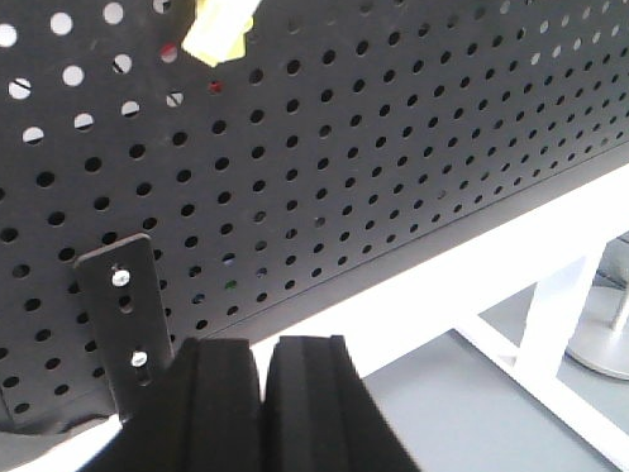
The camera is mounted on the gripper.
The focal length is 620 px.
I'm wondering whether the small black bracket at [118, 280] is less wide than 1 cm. nope
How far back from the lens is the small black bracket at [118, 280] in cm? Its depth is about 23.5 cm.
